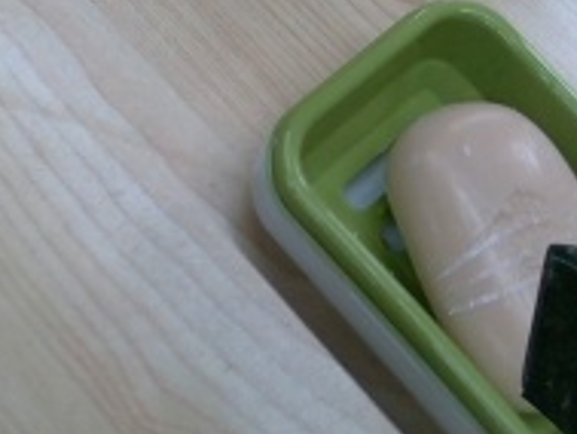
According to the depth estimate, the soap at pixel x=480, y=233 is 7.6 inches from the camera.
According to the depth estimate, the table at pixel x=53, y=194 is 7.7 inches from the camera.
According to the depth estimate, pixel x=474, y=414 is 7.0 inches from the camera.
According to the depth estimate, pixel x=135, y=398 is 7.3 inches from the camera.
